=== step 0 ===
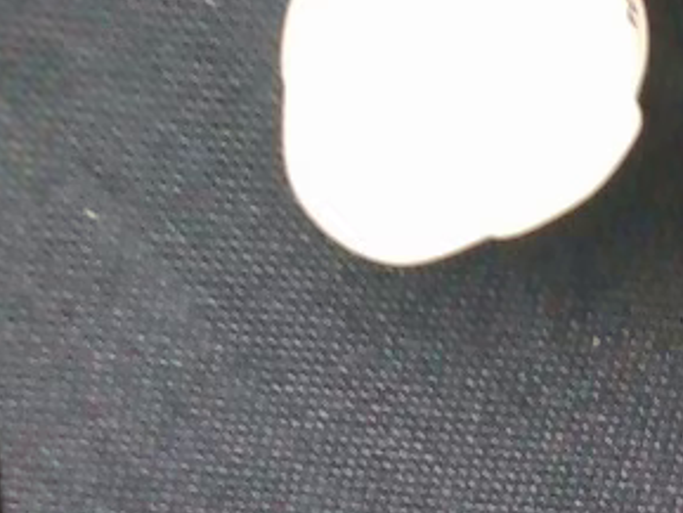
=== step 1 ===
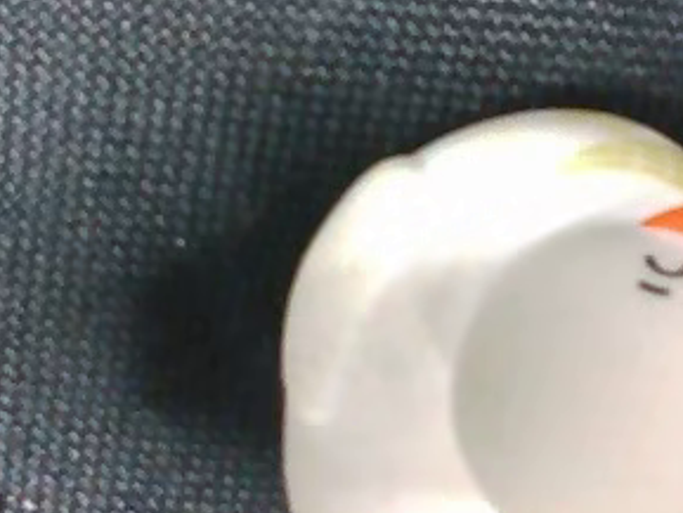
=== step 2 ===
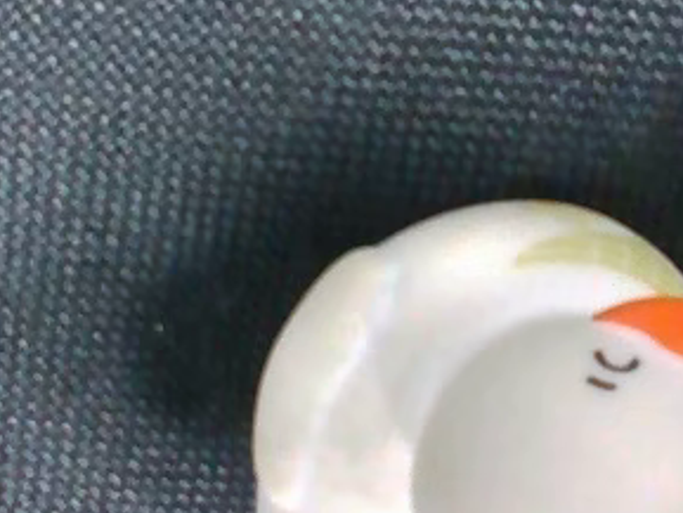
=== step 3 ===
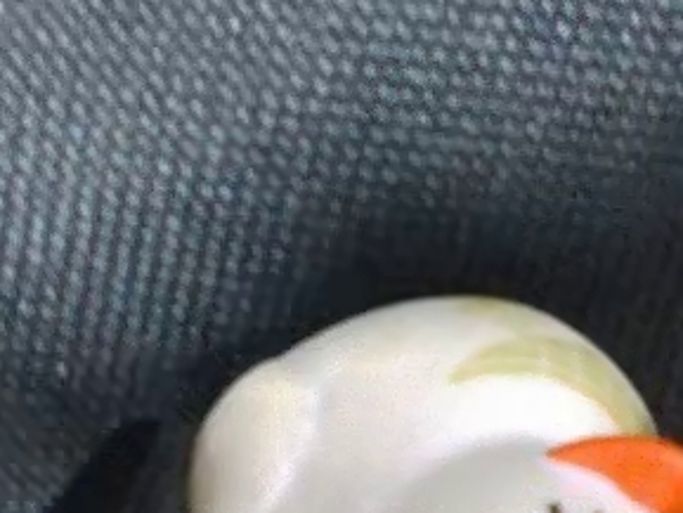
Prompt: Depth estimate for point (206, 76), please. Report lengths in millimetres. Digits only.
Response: 121

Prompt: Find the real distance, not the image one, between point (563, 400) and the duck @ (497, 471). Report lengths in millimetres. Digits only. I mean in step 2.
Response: 8

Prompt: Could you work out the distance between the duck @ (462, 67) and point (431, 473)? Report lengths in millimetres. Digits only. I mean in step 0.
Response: 79

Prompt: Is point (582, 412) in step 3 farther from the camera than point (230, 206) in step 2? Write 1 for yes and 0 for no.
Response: 0

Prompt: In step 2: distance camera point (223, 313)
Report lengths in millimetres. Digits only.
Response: 151

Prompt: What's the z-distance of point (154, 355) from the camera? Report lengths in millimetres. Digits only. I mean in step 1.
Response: 152

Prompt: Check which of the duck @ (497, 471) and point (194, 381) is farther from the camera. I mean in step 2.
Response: point (194, 381)

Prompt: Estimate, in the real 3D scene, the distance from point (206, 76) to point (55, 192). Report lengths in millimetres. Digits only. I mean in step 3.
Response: 17

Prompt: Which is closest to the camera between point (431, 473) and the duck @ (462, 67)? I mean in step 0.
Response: duck @ (462, 67)

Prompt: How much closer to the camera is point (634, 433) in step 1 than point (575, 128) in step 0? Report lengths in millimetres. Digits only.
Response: 48

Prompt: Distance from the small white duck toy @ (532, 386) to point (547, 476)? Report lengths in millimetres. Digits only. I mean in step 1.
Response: 7

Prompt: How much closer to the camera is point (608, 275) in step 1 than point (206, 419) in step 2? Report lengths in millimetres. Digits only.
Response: 44

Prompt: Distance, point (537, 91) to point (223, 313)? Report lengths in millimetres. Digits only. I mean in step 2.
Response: 40

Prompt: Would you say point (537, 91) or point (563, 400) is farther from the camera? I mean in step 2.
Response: point (537, 91)

